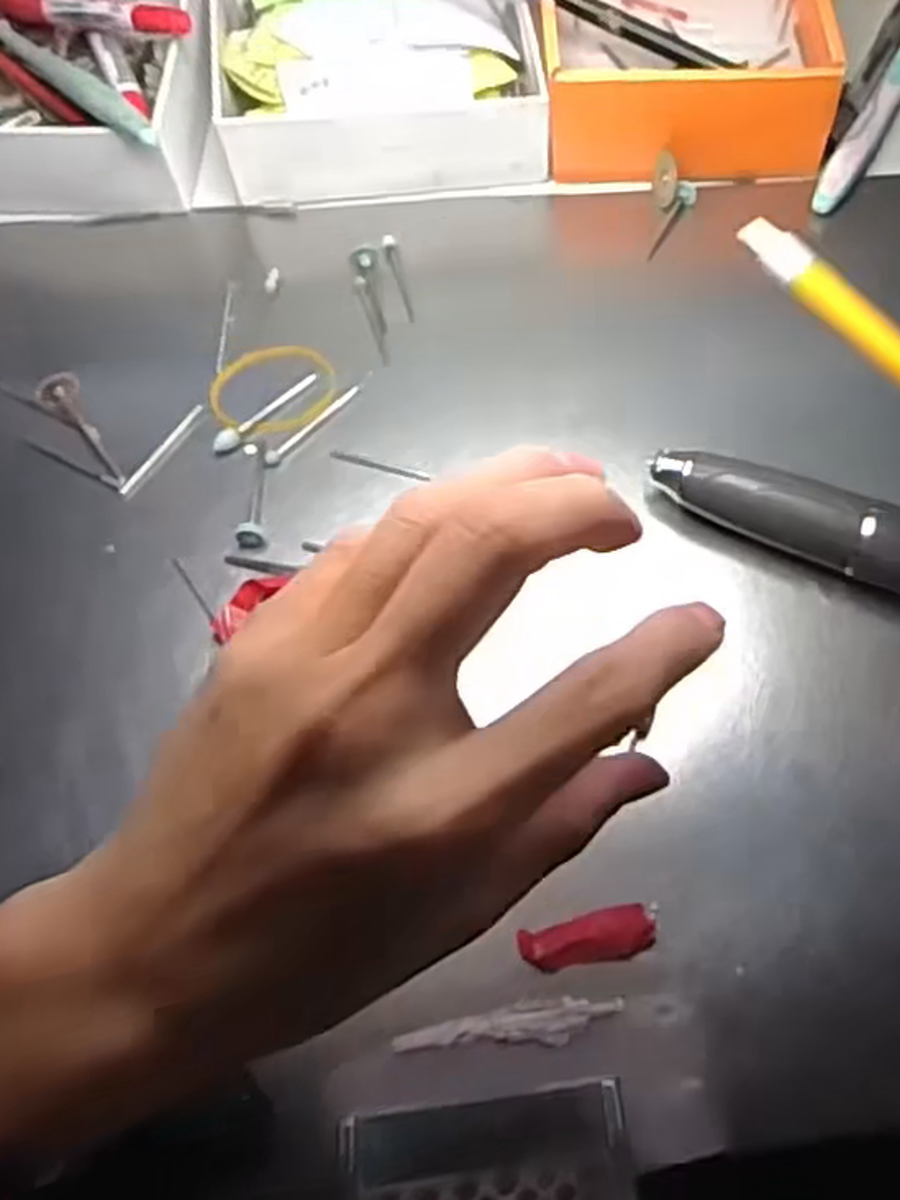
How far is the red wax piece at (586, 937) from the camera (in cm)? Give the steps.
Opposite edges: (518, 950), (656, 924)
True size: about 4.2 cm
Apparent size = sqrt((656 - 518)^2 + (950 - 924)^2) = 140 px
Focal length: about 1020 px
Distance = focal length * true size / apparent size = 1020 * 4.2 / 140 = 30.6 cm
